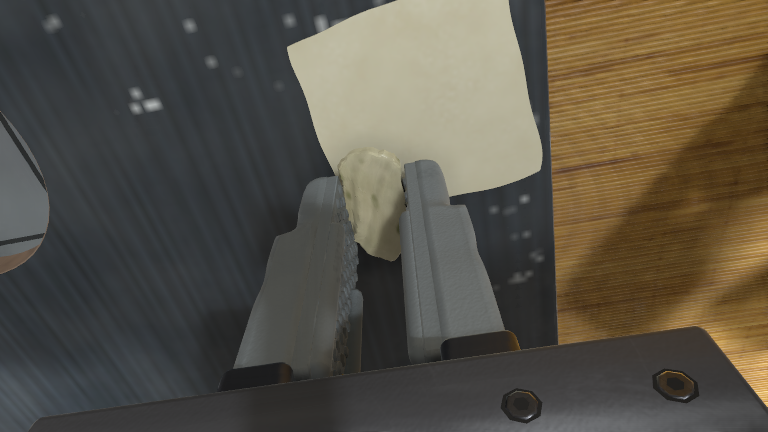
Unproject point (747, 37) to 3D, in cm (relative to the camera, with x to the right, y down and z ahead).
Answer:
(29.7, -14.6, 40.0)

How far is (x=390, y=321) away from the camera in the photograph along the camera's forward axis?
0.21 metres

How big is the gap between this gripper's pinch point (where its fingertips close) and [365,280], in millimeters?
50

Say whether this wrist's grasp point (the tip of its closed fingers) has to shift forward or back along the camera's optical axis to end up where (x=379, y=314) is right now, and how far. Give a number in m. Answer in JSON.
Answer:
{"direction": "forward", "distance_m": 0.050}

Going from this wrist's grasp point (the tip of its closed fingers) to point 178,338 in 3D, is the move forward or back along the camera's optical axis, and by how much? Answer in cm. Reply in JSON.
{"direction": "forward", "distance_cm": 5.6}

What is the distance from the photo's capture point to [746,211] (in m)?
0.49

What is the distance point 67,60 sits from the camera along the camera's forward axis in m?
0.15

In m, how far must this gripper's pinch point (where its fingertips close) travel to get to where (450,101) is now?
0.04

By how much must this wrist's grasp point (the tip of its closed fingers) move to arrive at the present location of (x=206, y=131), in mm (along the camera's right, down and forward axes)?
(-57, -25, 7)

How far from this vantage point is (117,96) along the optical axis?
154 mm

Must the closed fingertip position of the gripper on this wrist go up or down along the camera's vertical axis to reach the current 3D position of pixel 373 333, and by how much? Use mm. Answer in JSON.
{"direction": "down", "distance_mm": 53}

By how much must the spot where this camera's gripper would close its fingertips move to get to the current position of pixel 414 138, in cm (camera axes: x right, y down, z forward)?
(1.1, -2.3, 0.9)

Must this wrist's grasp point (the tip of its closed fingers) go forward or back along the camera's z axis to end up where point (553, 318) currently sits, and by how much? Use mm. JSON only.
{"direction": "forward", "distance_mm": 53}

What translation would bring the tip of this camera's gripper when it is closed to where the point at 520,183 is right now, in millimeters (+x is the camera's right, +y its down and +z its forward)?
(49, -9, 19)

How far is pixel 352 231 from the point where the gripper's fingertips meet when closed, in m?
0.01

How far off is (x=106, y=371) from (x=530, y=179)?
0.20 metres

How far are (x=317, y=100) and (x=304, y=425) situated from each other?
0.11m

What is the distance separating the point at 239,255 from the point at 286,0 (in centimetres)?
9.4

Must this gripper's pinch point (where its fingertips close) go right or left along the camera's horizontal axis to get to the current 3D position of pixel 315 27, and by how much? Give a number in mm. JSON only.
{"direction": "left", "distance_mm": 19}

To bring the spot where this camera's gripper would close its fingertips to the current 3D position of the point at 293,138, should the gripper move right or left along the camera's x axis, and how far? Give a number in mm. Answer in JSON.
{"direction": "left", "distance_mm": 29}
